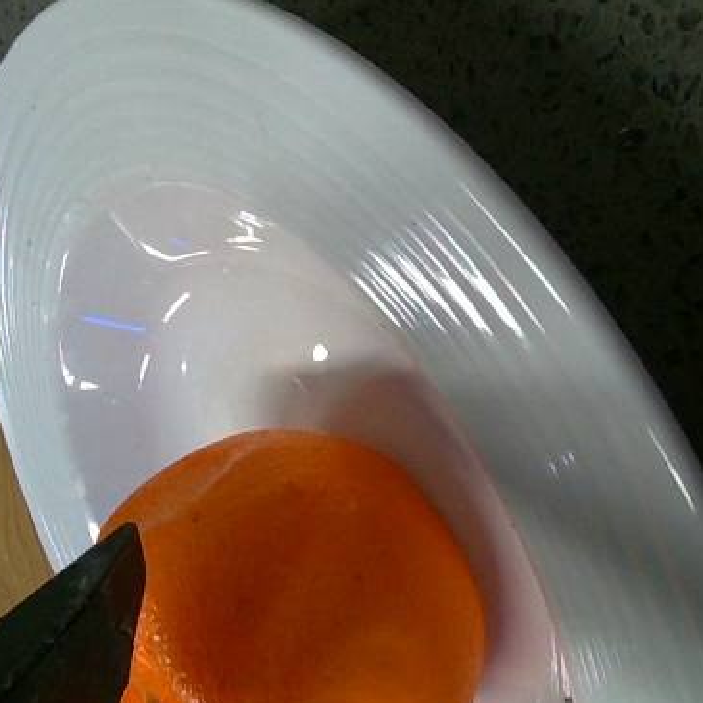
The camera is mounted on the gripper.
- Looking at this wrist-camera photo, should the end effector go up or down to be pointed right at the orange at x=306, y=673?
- down
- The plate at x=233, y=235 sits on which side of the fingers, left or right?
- left
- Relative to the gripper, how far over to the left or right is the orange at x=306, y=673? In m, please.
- left 0.018 m
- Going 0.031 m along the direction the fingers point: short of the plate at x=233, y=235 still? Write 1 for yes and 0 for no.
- 1
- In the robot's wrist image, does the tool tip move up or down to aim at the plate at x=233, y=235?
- up
